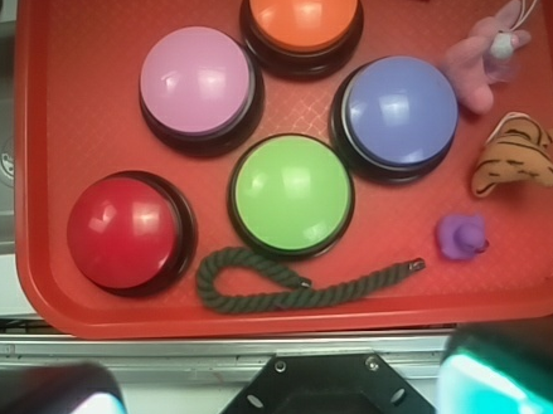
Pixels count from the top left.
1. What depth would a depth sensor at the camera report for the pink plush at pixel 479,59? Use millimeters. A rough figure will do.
274 millimetres
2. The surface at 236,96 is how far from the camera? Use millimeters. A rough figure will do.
274 millimetres
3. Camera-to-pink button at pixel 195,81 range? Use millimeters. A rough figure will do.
273 millimetres
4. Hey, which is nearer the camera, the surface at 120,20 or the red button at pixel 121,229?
the red button at pixel 121,229
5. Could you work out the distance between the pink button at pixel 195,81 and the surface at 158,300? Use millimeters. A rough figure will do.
150 millimetres
